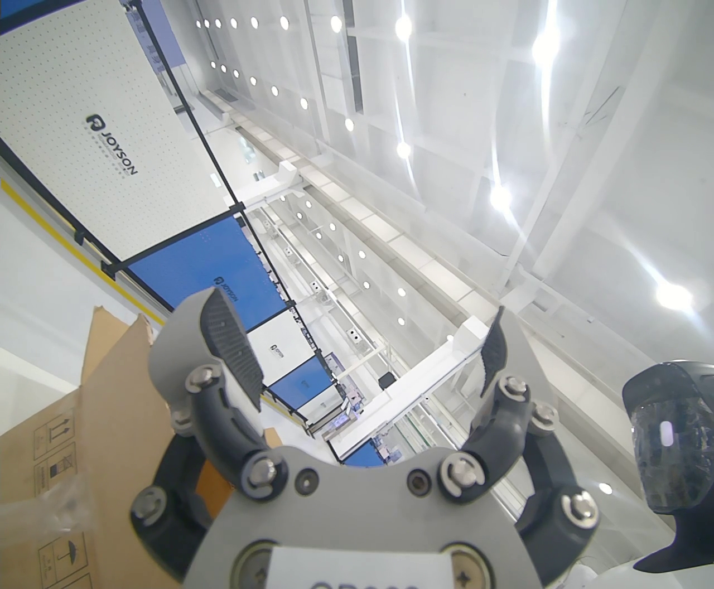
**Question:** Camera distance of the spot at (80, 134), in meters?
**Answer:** Maybe 1.487 m.

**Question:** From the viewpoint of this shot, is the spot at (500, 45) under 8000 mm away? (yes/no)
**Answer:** Yes

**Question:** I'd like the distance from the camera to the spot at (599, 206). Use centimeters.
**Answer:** It's about 349.2 cm away.

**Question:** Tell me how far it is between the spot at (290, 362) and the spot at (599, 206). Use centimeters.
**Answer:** Just about 502.4 cm.

